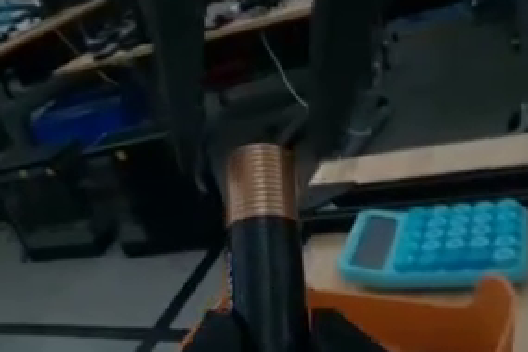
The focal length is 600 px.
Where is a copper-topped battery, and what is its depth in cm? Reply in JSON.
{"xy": [260, 169], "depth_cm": 11.5}
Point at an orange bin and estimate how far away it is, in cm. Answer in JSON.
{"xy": [454, 330], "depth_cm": 41.2}
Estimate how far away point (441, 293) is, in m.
0.500
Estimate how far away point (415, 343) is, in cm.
43.6
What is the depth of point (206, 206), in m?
2.506
